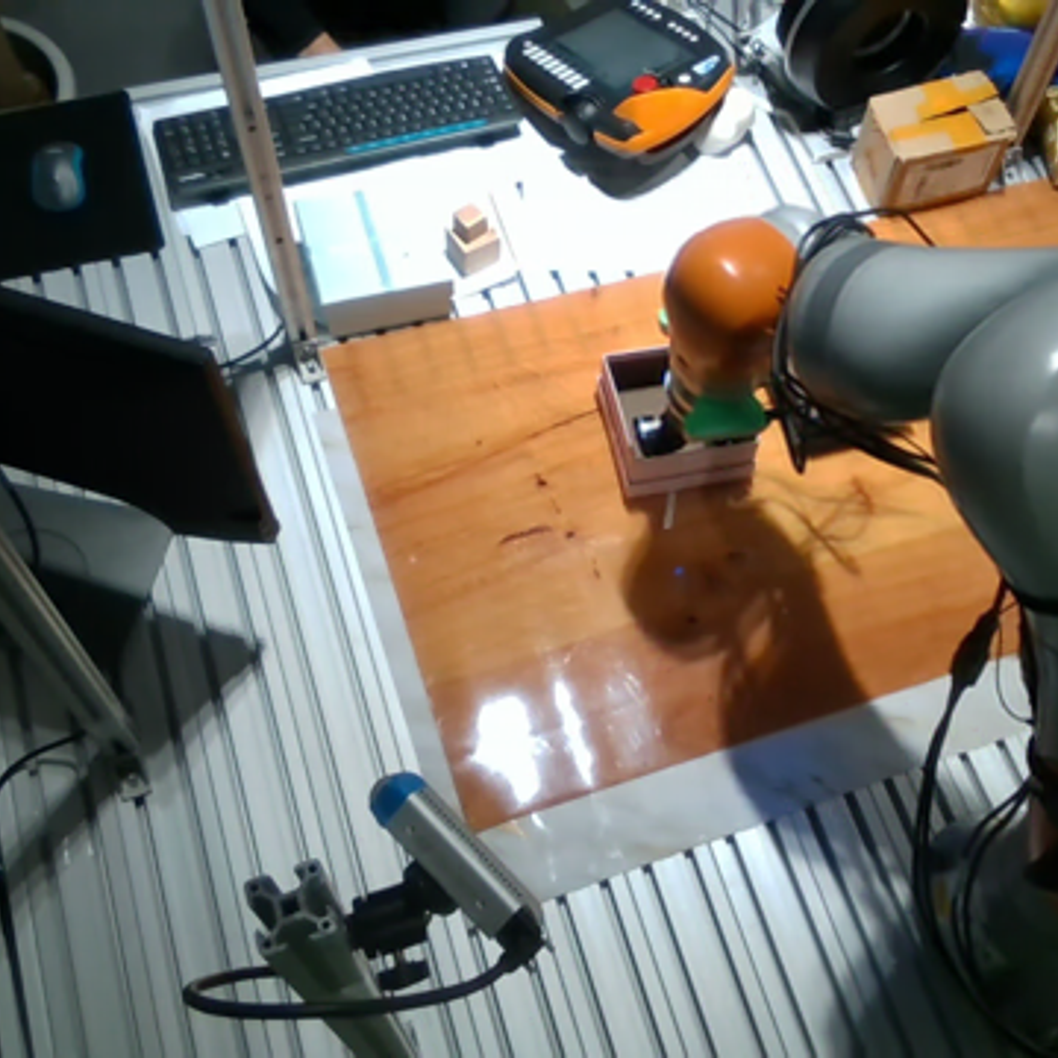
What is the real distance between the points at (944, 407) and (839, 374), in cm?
16.0
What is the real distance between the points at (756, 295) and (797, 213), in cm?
11.4
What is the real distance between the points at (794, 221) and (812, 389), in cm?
21.3
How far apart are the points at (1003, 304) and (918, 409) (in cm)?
10.0
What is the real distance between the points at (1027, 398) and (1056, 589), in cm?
14.3
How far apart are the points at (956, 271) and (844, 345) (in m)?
0.09
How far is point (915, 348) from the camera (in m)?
0.93
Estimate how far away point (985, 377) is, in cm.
79.5
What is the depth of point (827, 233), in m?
1.13
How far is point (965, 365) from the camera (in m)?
0.81
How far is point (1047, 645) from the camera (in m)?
0.92
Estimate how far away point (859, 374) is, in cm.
94.9
